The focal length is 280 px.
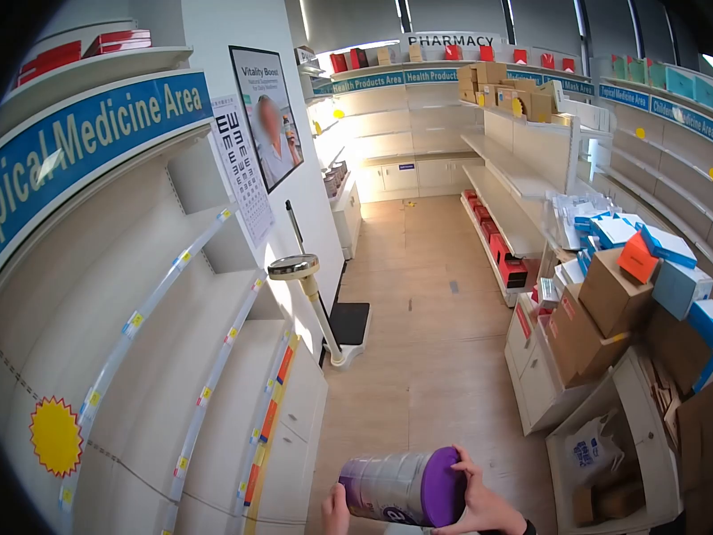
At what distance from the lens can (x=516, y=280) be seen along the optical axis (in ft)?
5.743

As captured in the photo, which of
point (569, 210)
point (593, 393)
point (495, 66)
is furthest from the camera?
point (495, 66)

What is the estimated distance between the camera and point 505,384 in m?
1.502

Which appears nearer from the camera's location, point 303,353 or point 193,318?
point 193,318

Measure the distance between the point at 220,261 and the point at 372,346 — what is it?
1158 millimetres

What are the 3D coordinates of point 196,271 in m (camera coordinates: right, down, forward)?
(-0.717, 0.014, 1.076)

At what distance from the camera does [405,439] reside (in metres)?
1.223

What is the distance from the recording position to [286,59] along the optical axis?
1.441 m

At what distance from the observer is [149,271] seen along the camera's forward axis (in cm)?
57.3

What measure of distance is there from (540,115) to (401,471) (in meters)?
1.600

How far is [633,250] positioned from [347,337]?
162.9 cm

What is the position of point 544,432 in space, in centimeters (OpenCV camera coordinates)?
(103.3, 93.2, 105.8)

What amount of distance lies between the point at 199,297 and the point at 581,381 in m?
1.460

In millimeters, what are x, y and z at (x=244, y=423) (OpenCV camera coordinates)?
(-414, 548, 804)

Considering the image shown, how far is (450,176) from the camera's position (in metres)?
3.599

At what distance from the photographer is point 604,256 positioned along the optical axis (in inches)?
21.43

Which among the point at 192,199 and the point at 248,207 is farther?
the point at 248,207

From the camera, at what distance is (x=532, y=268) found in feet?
6.069

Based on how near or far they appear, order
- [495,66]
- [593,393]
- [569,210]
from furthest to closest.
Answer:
1. [495,66]
2. [569,210]
3. [593,393]

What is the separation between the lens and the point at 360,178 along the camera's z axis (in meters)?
3.450

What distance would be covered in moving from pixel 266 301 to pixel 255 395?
491mm

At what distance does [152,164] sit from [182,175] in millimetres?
148

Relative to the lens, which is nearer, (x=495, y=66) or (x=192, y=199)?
(x=192, y=199)
